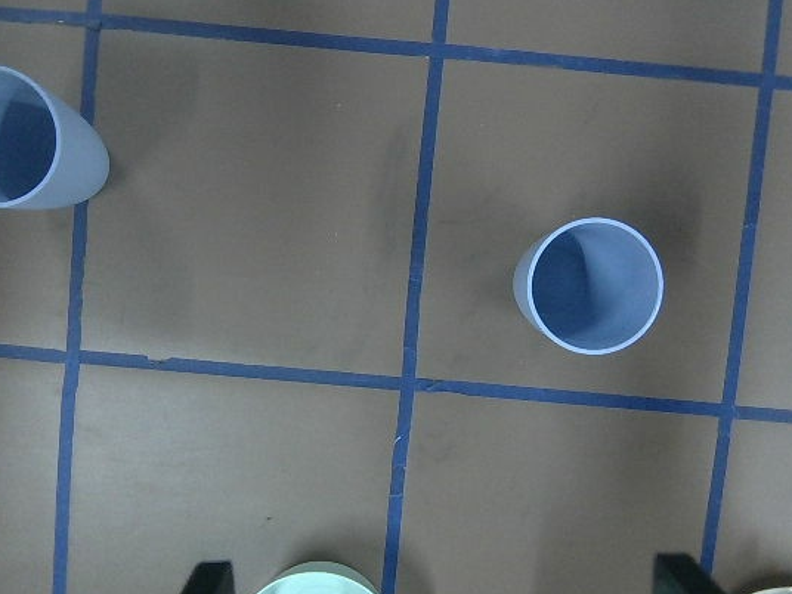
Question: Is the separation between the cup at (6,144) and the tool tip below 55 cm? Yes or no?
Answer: Yes.

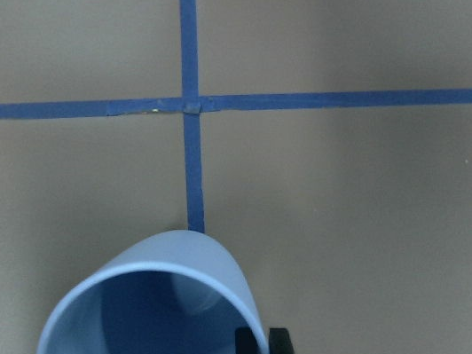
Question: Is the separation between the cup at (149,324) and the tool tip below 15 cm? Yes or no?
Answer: Yes.

